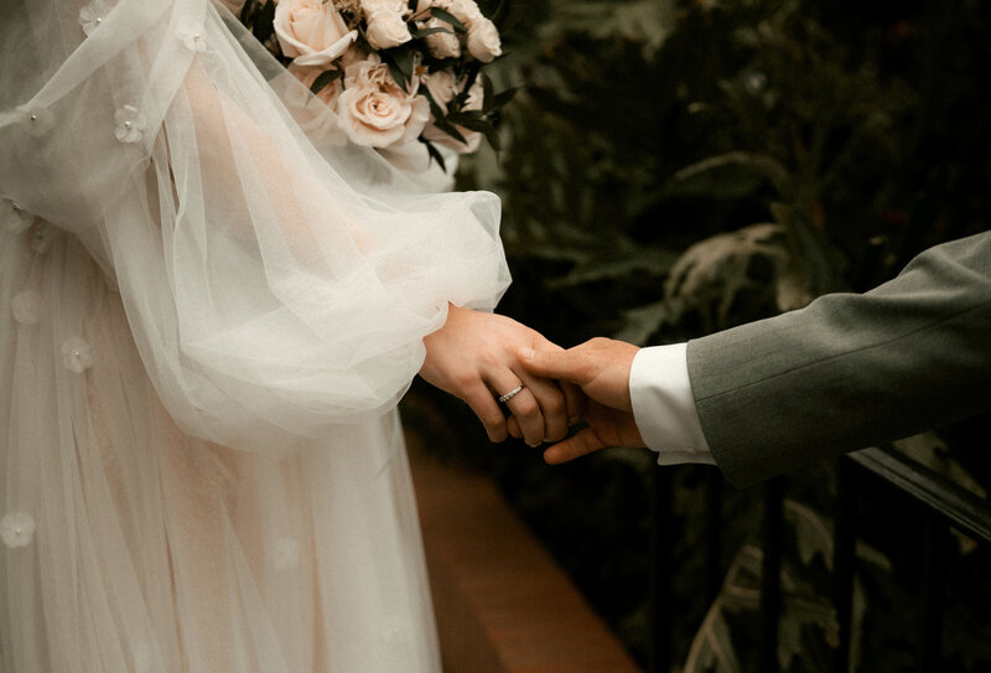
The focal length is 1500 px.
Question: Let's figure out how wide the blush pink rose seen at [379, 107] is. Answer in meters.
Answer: The real width of the blush pink rose seen at [379, 107] is roughly 0.068 metres.

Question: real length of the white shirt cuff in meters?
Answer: Tip to tip, the white shirt cuff measures about 0.087 metres.

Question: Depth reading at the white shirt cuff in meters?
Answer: The estimated depth of the white shirt cuff from the camera is 1.093 metres.

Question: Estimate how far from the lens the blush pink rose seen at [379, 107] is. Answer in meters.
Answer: The camera sees the blush pink rose seen at [379, 107] at a depth of 1.098 metres.

